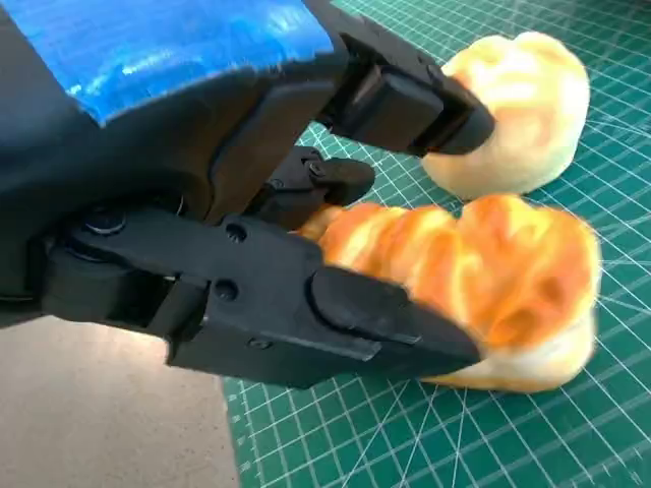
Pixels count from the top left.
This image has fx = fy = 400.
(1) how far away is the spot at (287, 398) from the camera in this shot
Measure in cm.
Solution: ~16.2 cm
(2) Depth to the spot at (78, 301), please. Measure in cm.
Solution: ~6.1 cm
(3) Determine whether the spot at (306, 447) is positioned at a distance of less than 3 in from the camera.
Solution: No
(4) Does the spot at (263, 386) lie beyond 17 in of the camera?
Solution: No
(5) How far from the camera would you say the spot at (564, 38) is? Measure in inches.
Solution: ~8.8 in
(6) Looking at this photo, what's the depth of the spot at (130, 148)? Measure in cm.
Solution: ~5.5 cm
